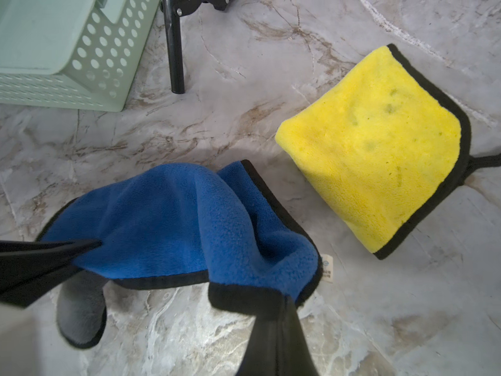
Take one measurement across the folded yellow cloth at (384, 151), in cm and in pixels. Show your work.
Physical span ≈ 14.8 cm
Edges: (324, 200), (451, 99)
Span in pixels = √((451 - 324)² + (200 - 99)²) = 162 px
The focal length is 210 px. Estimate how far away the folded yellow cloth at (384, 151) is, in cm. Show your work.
Depth = focal length · physical span / span in pixels = 210 · 14.8 / 162 = 19.2 cm
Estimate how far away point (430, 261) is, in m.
0.20
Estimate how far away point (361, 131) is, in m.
0.22
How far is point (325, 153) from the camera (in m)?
0.21
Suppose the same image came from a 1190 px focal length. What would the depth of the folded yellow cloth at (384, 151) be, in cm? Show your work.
Depth = focal length · physical span / span in pixels = 1190 · 14.8 / 162 = 108.7 cm
